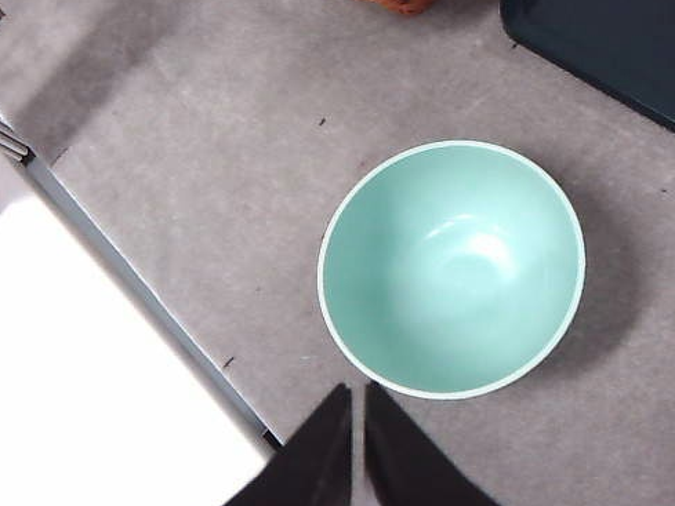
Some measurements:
Q: Estimate depth: the dark tray near x=674, y=37.
A: 32.0 cm
Q: How far does the spot at pixel x=300, y=222 lie from the point of view of this shot?
A: 37.5 cm
Q: Could you tell me how far apart the bowl near x=452, y=268 and the spot at pixel x=282, y=432 really are?
A: 12.8 cm
Q: Need to know the nearer one: the bowl near x=452, y=268 or the spot at pixel x=130, y=163.
A: the bowl near x=452, y=268
Q: For the spot at pixel x=282, y=432 and the spot at pixel x=243, y=47, which is farther from the camera?
A: the spot at pixel x=243, y=47
